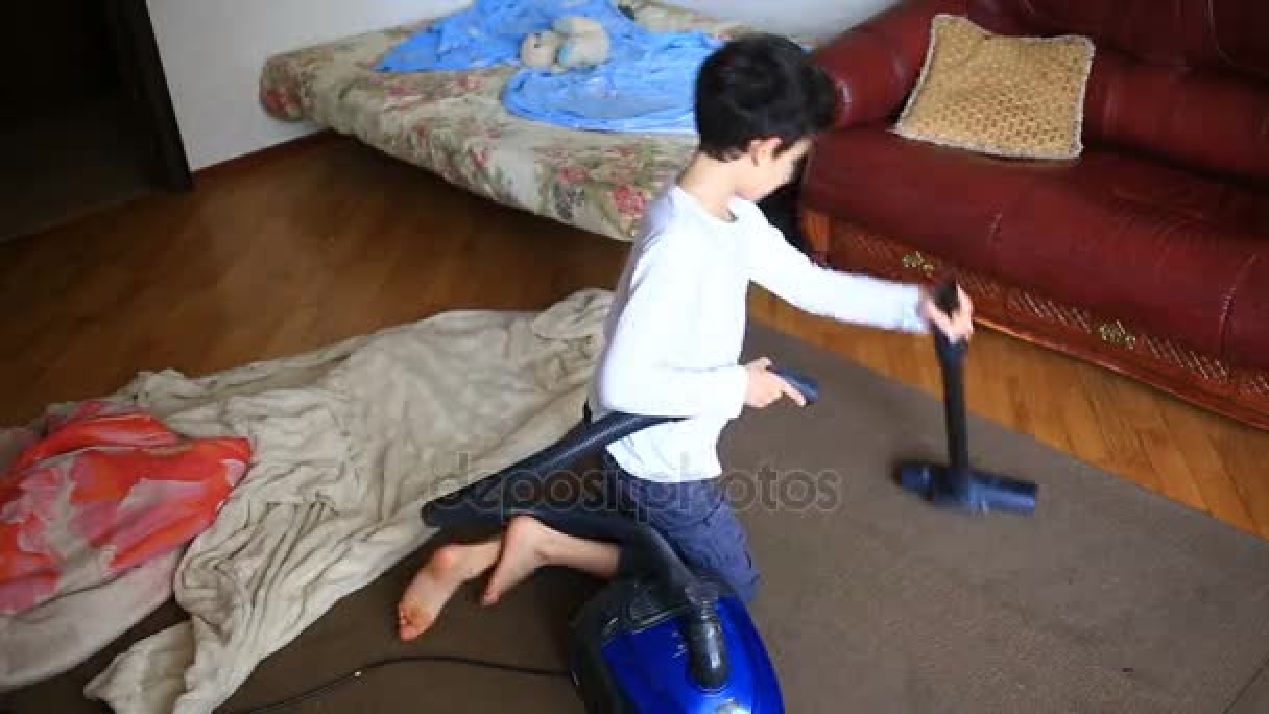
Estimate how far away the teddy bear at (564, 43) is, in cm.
336.7
